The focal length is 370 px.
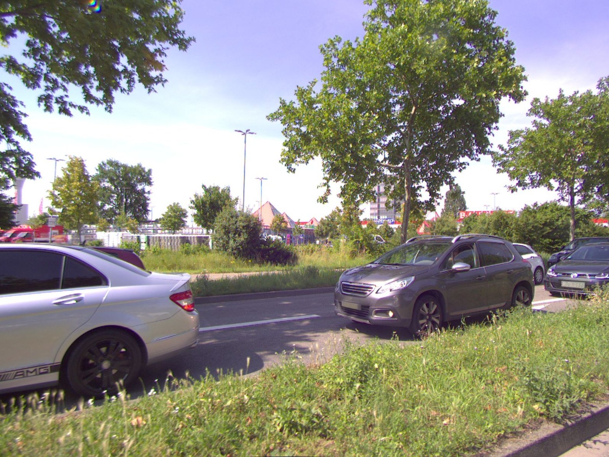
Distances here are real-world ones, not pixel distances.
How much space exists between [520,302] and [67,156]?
25.3m

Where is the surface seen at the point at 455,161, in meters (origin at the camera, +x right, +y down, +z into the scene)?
(6.99, -2.99, 17.77)

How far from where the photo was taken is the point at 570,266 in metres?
9.44

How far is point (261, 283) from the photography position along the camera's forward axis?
1068 centimetres

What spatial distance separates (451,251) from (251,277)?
674cm

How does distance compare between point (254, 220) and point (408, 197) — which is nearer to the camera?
point (408, 197)

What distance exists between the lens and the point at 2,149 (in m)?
11.5

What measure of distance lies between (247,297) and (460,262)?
223 inches

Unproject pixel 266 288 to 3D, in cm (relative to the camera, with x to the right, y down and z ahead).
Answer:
(-108, 161, 1041)

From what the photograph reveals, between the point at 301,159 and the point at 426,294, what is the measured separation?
927cm

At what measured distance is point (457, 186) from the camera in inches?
695

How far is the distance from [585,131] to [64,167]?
99.1ft

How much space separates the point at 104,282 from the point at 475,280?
5.56 m

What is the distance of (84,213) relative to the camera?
2279 cm

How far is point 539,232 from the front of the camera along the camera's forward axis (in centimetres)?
3897

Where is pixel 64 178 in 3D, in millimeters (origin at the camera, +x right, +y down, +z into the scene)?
(-14992, -2968, 22816)

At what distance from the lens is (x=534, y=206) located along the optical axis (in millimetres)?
37920

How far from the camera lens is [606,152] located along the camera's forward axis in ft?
74.8

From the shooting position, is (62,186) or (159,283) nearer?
(159,283)

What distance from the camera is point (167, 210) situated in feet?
214

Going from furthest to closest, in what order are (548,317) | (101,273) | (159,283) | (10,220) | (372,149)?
(10,220) > (372,149) > (548,317) > (159,283) > (101,273)

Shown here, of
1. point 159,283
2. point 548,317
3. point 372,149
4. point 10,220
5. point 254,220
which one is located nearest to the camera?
point 159,283

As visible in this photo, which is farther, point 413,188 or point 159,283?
point 413,188
